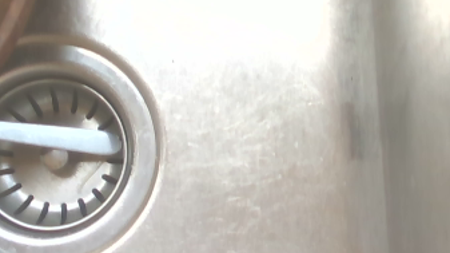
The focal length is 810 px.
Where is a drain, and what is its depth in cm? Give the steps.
Position in the image: (42, 189)
Opposite edges: (42, 81), (59, 230)
Span in the image = sqrt((59 - 42)**2 + (230 - 81)**2) = 150 px
Real span ~ 7.2 cm
Depth = focal length * real span / span in the image = 810 * 7.2 / 150 = 38.9 cm
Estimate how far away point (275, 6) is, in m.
0.40
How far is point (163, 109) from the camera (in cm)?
39.1
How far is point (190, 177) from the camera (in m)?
0.39
